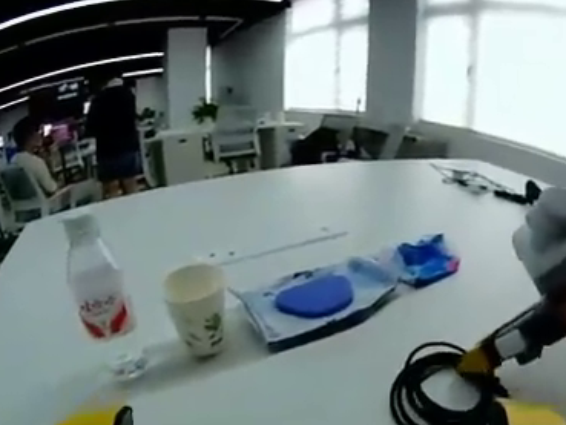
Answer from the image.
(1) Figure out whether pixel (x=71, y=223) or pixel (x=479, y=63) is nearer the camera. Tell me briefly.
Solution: It looks like pixel (x=71, y=223) is nearer.
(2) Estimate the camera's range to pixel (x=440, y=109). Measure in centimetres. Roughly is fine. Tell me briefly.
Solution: Approximately 256 centimetres.
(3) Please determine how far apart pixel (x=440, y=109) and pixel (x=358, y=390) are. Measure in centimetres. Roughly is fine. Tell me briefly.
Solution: approx 286 centimetres
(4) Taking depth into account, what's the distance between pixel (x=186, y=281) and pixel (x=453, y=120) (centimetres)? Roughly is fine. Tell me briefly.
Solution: That's roughly 278 centimetres.
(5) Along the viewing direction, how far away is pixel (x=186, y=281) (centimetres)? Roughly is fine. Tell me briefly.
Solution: It's roughly 34 centimetres from the lens.
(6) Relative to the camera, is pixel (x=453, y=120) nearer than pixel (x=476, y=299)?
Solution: no
